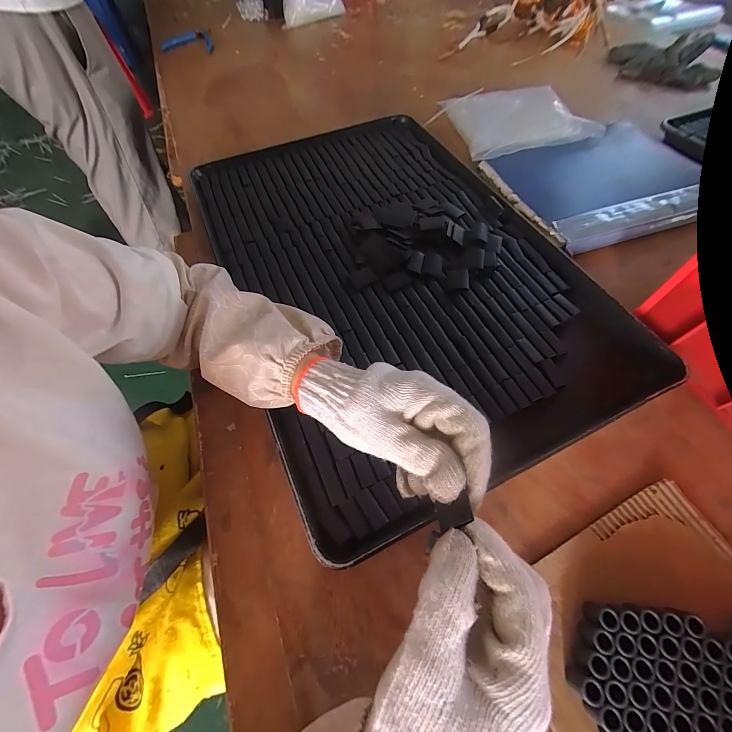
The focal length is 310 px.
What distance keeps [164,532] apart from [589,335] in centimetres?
50.3

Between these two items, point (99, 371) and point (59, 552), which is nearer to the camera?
point (59, 552)

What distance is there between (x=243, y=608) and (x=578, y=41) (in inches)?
49.58

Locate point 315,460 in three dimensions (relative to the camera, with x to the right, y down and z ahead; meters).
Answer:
(-0.046, 0.087, 0.285)

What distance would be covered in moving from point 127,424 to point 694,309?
0.534m

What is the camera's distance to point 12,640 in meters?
0.175

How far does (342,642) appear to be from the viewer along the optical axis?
234 millimetres

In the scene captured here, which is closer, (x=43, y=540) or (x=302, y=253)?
(x=43, y=540)

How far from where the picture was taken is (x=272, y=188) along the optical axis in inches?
19.00

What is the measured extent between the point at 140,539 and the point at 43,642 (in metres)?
0.065

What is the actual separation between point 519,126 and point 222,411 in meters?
0.625

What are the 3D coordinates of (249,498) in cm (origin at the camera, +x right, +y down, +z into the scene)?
(-11.0, 12.5, 29.5)

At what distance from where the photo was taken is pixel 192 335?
0.947 feet

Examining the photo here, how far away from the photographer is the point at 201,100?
713mm

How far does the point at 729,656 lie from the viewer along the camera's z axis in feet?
0.683

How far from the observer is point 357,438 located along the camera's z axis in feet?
0.673

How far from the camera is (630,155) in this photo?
0.508 meters

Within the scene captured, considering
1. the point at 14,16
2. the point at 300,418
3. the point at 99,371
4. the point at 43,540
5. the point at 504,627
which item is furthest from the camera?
the point at 14,16

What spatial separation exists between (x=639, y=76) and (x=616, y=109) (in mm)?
94

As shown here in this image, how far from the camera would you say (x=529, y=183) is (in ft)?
1.560

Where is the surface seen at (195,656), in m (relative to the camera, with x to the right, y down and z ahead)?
(-0.163, 0.277, 0.298)

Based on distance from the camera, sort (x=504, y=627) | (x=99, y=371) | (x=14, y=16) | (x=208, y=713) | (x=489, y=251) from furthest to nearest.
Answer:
(x=208, y=713) → (x=14, y=16) → (x=489, y=251) → (x=99, y=371) → (x=504, y=627)
